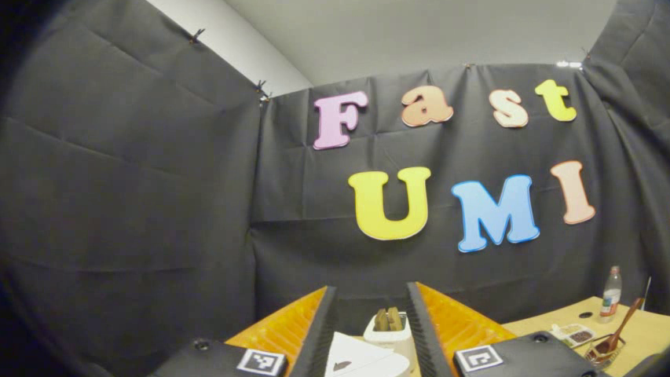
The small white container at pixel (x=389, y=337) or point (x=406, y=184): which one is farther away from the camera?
point (x=406, y=184)
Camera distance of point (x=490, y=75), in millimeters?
991
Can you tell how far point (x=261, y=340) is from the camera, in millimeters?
104
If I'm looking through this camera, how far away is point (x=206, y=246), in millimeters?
964
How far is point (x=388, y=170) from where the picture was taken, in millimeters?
1070
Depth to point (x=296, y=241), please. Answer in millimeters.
1134
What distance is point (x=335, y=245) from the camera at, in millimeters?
1059
